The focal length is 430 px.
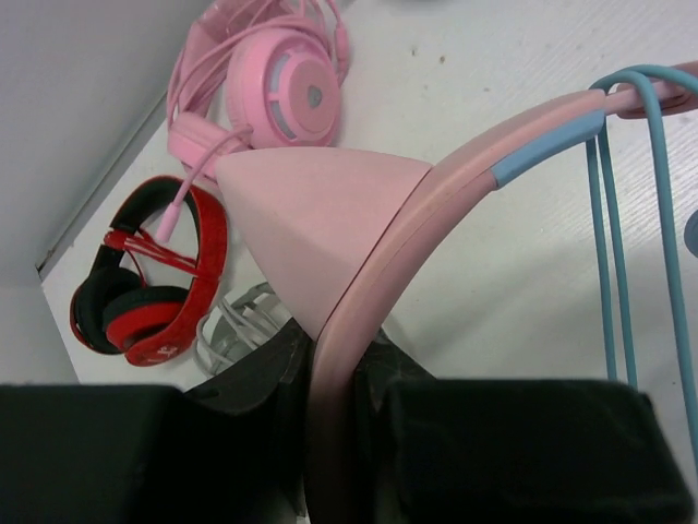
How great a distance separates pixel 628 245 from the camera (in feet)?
0.909

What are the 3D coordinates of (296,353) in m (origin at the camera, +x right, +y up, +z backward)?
(-0.013, -0.020, -0.099)

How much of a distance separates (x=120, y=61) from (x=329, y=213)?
521 millimetres

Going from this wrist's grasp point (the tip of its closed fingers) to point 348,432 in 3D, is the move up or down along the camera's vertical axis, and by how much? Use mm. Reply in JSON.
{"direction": "down", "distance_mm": 19}

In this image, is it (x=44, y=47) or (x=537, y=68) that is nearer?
(x=537, y=68)

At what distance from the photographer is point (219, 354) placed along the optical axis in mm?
339

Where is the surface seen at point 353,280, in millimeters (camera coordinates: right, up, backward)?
(0, -3, -90)

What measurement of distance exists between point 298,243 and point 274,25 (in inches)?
11.24

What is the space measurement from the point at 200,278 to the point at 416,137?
0.226 metres

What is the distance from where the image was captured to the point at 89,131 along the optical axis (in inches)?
20.87

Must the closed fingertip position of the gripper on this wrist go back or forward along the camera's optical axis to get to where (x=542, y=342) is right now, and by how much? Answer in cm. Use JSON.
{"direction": "forward", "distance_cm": 14.9}

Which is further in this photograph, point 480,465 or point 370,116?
point 370,116

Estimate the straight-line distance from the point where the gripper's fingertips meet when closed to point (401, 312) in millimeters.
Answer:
204

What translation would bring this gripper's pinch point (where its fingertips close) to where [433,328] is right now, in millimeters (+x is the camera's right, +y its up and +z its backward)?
(70, -31, -185)

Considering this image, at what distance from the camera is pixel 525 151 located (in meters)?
0.086

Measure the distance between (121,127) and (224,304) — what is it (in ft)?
1.161

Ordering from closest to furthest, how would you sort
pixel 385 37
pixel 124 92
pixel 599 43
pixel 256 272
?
pixel 599 43 < pixel 385 37 < pixel 256 272 < pixel 124 92

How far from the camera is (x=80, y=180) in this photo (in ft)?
1.890

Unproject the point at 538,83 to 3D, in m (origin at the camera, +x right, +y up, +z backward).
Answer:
(0.135, 0.133, -0.307)

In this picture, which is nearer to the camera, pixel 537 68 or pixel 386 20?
pixel 537 68

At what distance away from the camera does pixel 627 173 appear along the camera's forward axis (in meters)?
0.279

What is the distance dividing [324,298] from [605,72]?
0.979 ft

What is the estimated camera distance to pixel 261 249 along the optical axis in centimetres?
10.0

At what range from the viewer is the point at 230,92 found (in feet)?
0.995

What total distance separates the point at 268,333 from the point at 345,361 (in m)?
0.292

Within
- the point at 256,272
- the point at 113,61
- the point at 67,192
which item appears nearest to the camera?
the point at 256,272

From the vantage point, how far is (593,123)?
86mm
